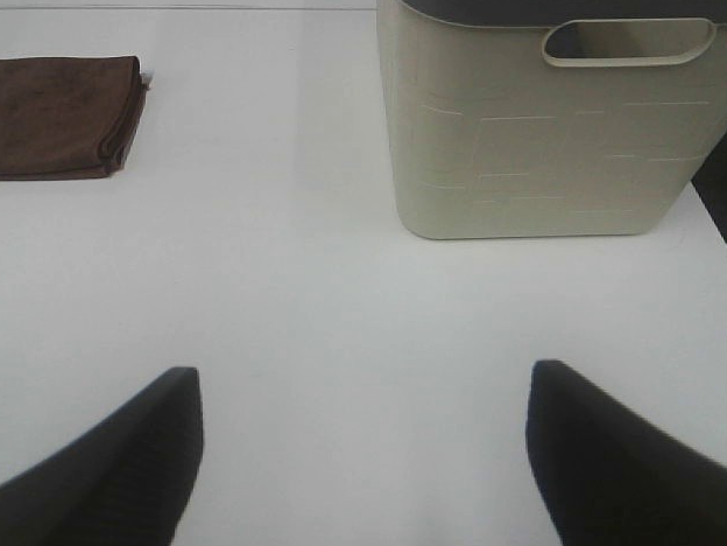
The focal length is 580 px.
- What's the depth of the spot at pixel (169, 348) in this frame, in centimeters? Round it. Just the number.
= 40
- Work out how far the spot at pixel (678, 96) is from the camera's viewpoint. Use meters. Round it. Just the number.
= 0.35
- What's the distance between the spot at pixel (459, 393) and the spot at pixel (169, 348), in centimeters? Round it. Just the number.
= 20
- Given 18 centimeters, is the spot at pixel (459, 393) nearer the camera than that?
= nope
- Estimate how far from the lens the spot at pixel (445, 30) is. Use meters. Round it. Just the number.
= 0.31
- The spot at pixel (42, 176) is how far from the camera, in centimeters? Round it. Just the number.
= 50
